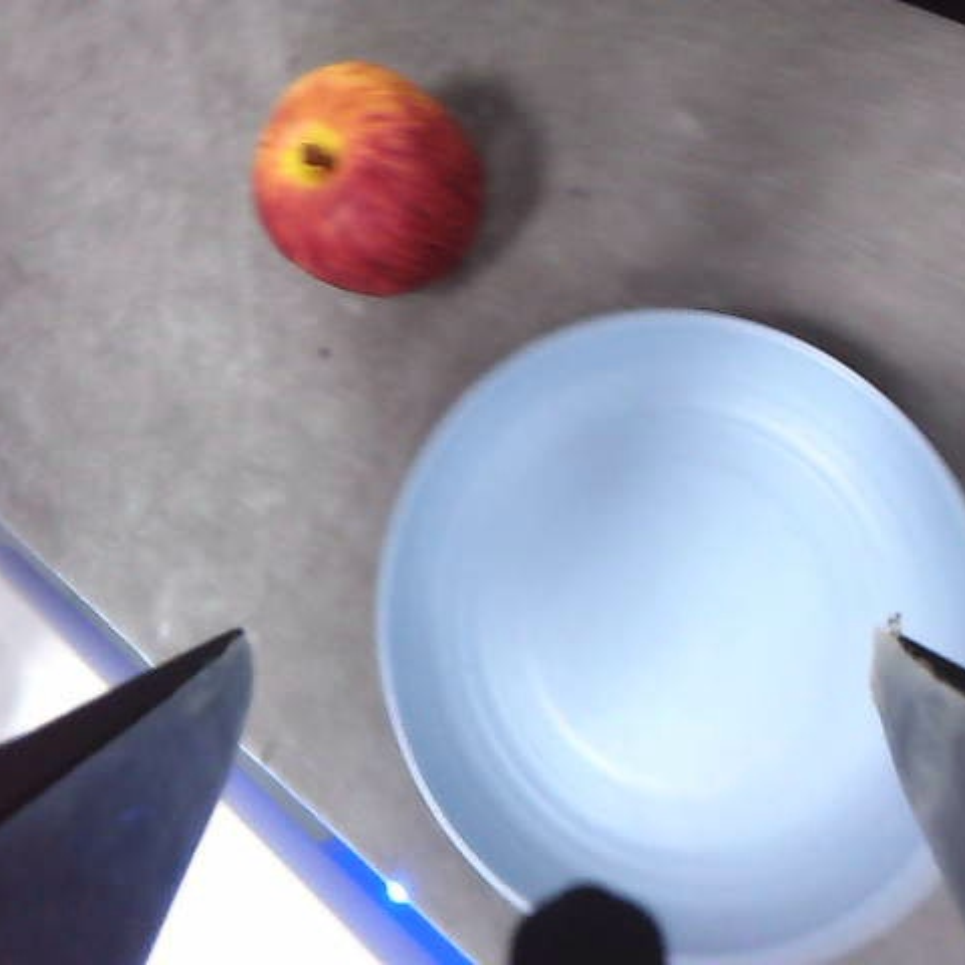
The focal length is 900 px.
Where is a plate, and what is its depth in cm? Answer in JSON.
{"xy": [698, 630], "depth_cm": 30.5}
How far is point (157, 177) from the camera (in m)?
0.401
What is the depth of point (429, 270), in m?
0.317
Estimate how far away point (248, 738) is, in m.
0.118
